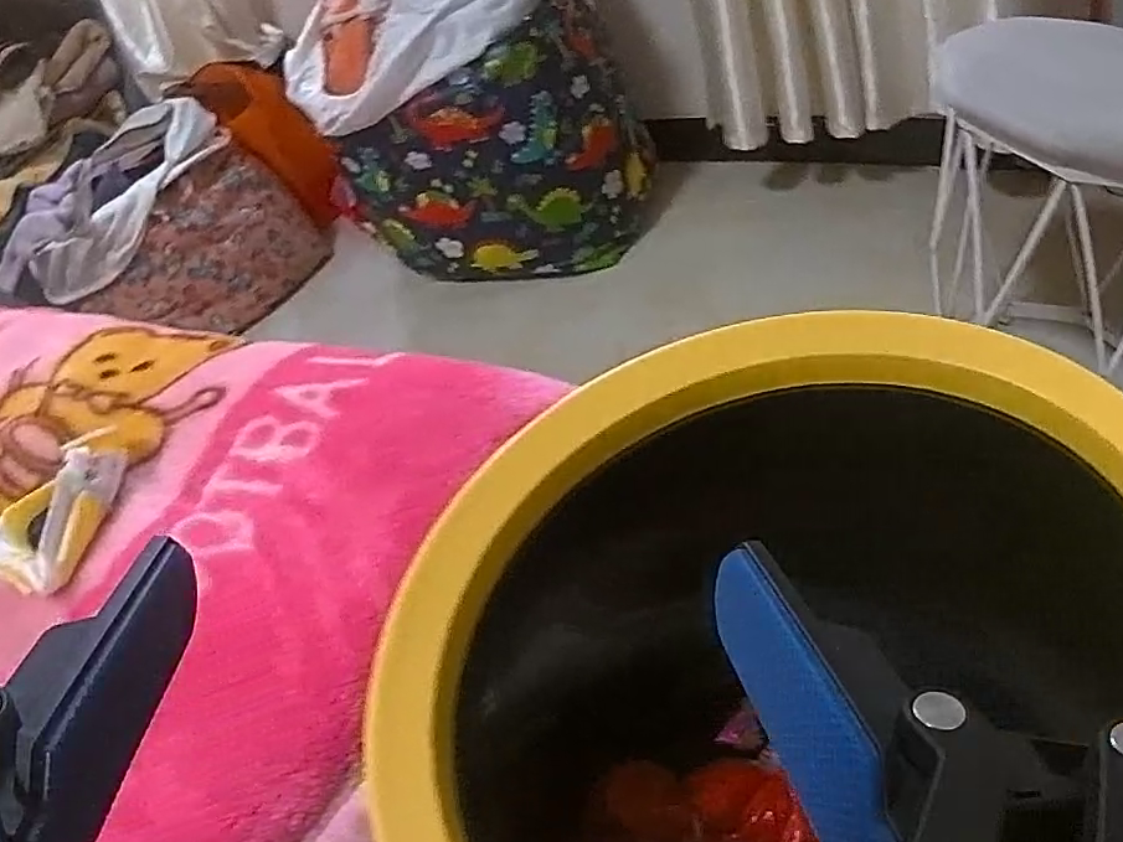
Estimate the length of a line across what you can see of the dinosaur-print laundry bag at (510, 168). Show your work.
Real size ≈ 50.7 cm
Edges: (404, 263), (618, 74)
Apparent size = √((618 - 404)² + (263 - 74)²) = 286 px
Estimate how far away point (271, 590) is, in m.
0.284
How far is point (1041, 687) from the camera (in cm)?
22.2
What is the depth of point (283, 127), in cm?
164.2
